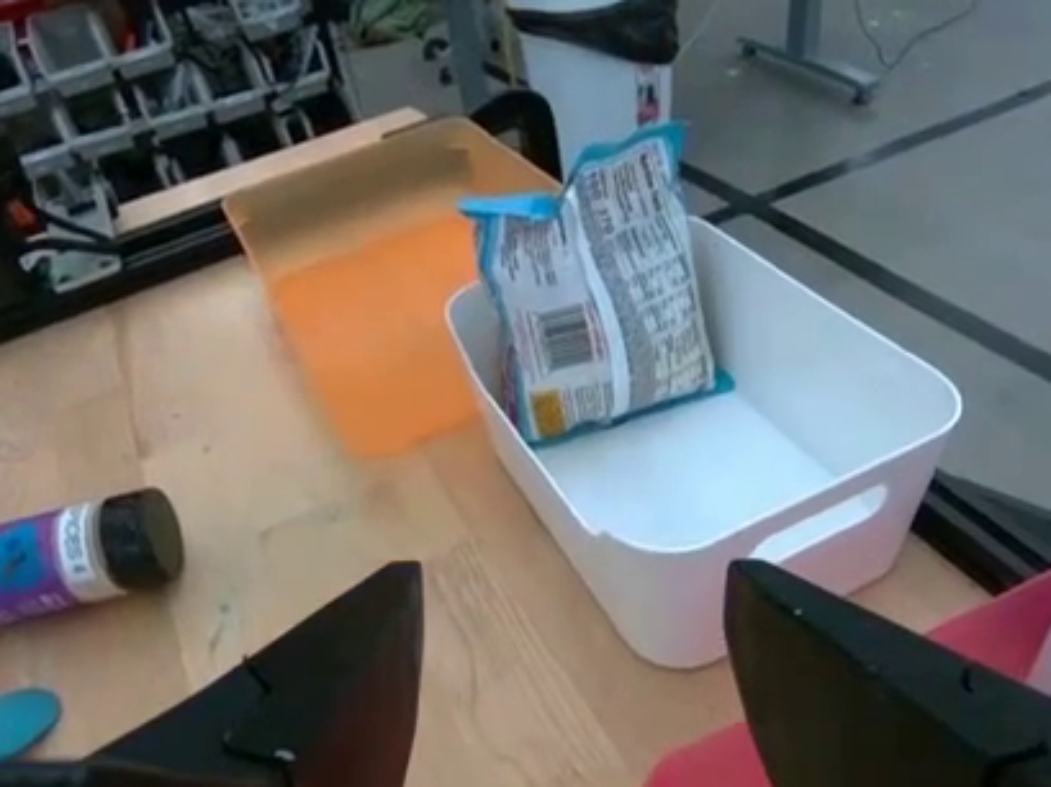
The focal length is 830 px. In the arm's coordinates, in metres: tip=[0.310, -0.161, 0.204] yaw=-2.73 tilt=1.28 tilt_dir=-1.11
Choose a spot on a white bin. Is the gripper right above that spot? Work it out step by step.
White bin: pixel (772, 471)
Where the gripper would land: below the picture
Offset right in the picture ≈ 0.091 m
Offset up in the picture ≈ 0.223 m
Picture right, in the arm's axes = (cos(yaw), sin(yaw)) = (cos(-2.73), sin(-2.73)) = (-0.916, -0.400)
Picture up, in the arm's axes = (-sin(yaw), cos(yaw)) = (0.400, -0.916)
Move = offset right × picture right + offset up × picture up = 0.091 × (-0.916, -0.400) + 0.223 × (0.400, -0.916) = (0.006, -0.241) m
New position = tip + move = (0.310, -0.161) + (0.006, -0.241) = (0.316, -0.402) m
Distance to move = √(0.006² + (-0.241)²) = 0.241 m
Lined up (within 0.02 m)? 0.241 ≥ 0.02, so no
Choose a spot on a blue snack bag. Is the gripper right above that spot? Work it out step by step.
Blue snack bag: pixel (602, 276)
Where the gripper would land: below the picture
Offset right in the picture ≈ 0.024 m
Offset up in the picture ≈ 0.265 m
Picture right, in the arm's axes = (cos(yaw), sin(yaw)) = (cos(-2.73), sin(-2.73)) = (-0.916, -0.400)
Picture up, in the arm's axes = (-sin(yaw), cos(yaw)) = (0.400, -0.916)
Move = offset right × picture right + offset up × picture up = 0.024 × (-0.916, -0.400) + 0.265 × (0.400, -0.916) = (0.084, -0.252) m
New position = tip + move = (0.310, -0.161) + (0.084, -0.252) = (0.394, -0.413) m
Distance to move = √(0.084² + (-0.252)²) = 0.266 m
Lined up (within 0.02 m)? 0.266 ≥ 0.02, so no
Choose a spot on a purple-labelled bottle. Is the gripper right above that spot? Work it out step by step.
Purple-labelled bottle: pixel (47, 559)
Where the gripper would land: below the picture
Offset right in the picture ≈ -0.236 m
Offset up in the picture ≈ 0.188 m
Picture right, in the arm's axes = (cos(yaw), sin(yaw)) = (cos(-2.73), sin(-2.73)) = (-0.916, -0.400)
Picture up, in the arm's axes = (-sin(yaw), cos(yaw)) = (0.400, -0.916)
Move = offset right × picture right + offset up × picture up = -0.236 × (-0.916, -0.400) + 0.188 × (0.400, -0.916) = (0.291, -0.078) m
New position = tip + move = (0.310, -0.161) + (0.291, -0.078) = (0.601, -0.239) m
Distance to move = √(0.291² + (-0.078)²) = 0.301 m
Lined up (within 0.02 m)? 0.301 ≥ 0.02, so no
